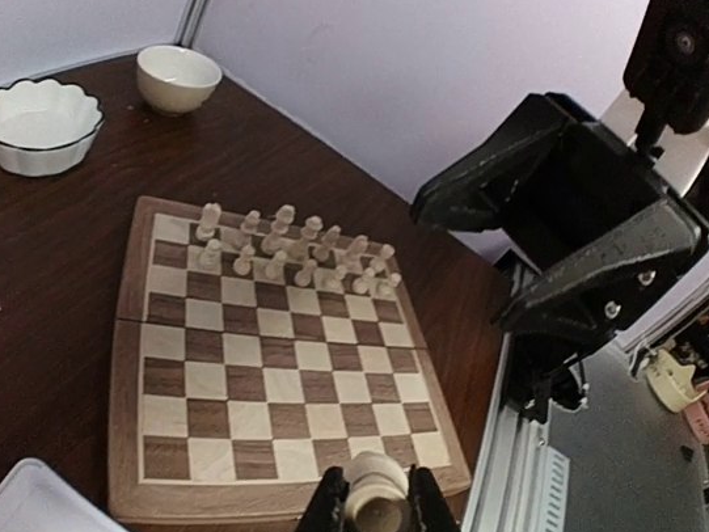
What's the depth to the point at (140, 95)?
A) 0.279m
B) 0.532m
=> B
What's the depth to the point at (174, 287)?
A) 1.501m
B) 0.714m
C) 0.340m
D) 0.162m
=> C
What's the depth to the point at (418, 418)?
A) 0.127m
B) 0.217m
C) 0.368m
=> C
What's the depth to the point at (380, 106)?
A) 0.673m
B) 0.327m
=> A
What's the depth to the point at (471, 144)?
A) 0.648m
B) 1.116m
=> A
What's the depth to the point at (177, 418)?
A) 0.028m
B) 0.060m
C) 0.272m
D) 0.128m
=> C
